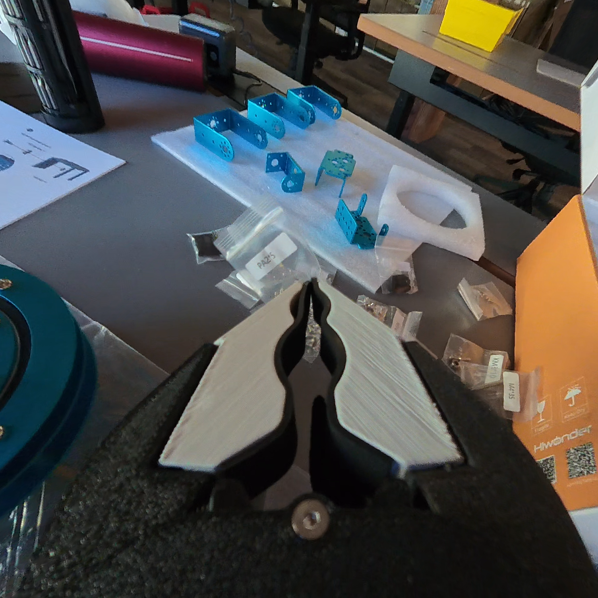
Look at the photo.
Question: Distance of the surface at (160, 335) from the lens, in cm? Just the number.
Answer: 23.0

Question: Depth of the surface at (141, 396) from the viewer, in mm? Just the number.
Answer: 201

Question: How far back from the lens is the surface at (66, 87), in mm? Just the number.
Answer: 343

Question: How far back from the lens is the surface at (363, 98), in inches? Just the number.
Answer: 108.3

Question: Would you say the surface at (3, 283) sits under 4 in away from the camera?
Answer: No

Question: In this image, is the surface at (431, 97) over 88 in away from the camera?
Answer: No

